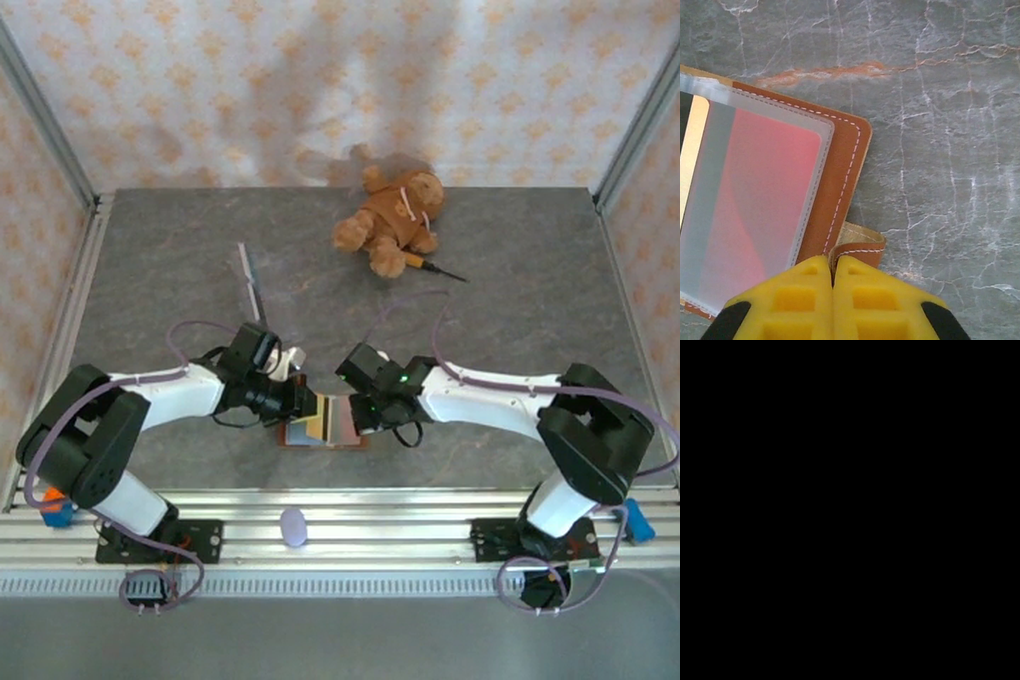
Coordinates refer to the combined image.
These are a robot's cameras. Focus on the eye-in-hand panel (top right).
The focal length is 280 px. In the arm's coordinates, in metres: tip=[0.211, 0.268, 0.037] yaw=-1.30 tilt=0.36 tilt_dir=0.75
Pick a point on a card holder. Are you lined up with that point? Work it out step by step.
Card holder: pixel (846, 171)
Going straight down, the gripper lands at: (841, 255)
Offset right in the picture ≈ 0.002 m
Offset up in the picture ≈ 0.033 m
Picture right, in the arm's axes = (cos(yaw), sin(yaw)) = (cos(-1.30), sin(-1.30)) = (0.267, -0.964)
Picture up, in the arm's axes = (-sin(yaw), cos(yaw)) = (0.964, 0.267)
Move = offset right · picture right + offset up · picture up = 0.002 · (0.267, -0.964) + 0.033 · (0.964, 0.267) = (0.032, 0.007) m
Target = tip + move = (0.211, 0.268) + (0.032, 0.007) = (0.243, 0.275) m
Length of the move = √(0.032² + 0.007²) = 0.033 m
Lined up (within 0.02 m)? 0.033 ≥ 0.02, so no
